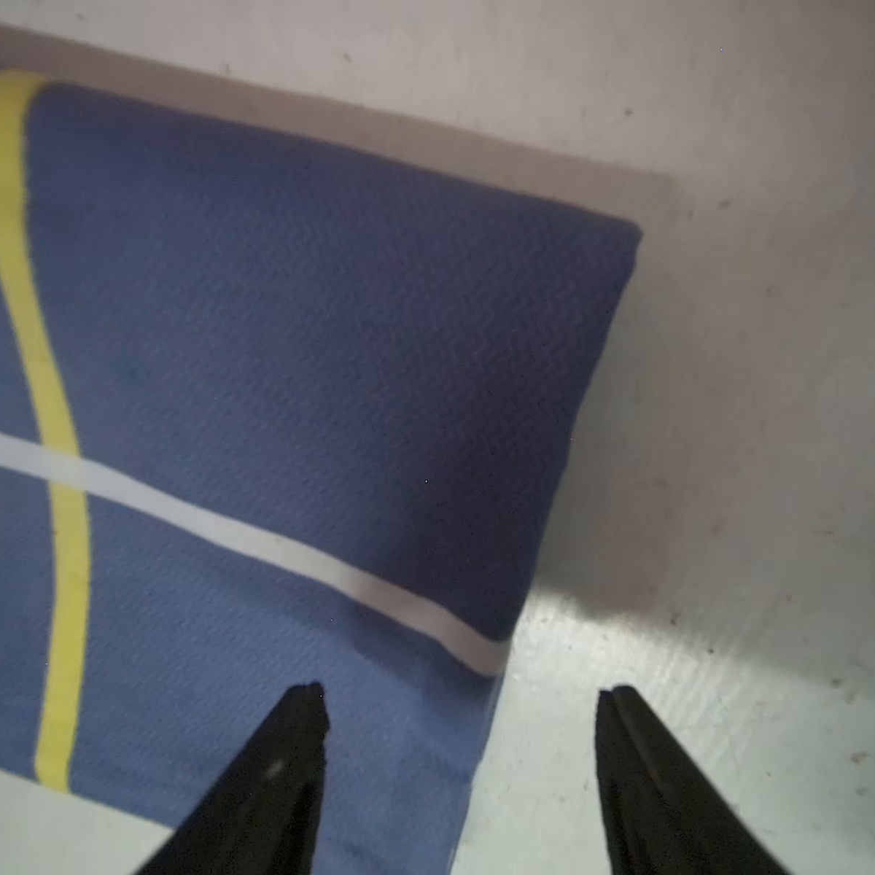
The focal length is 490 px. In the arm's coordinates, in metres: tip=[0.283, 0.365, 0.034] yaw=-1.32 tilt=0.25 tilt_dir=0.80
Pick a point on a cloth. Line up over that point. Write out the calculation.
Cloth: at (268, 335)
Where the gripper would land: (488, 669)
Offset right in the picture ≈ -0.042 m
Offset up in the picture ≈ 0.066 m
Picture right, in the arm's axes = (cos(yaw), sin(yaw)) = (cos(-1.32), sin(-1.32)) = (0.248, -0.969)
Picture up, in the arm's axes = (-sin(yaw), cos(yaw)) = (0.969, 0.248)
Move = offset right * picture right + offset up * picture up = -0.042 * (0.248, -0.969) + 0.066 * (0.969, 0.248) = (0.054, 0.057) m
Goal = tip + move = (0.283, 0.365) + (0.054, 0.057) = (0.337, 0.422) m
Distance to move = sqrt(0.054^2 + 0.057^2) = 0.079 m
Lined up already (within 0.02 m)? 0.079 >= 0.02, so no
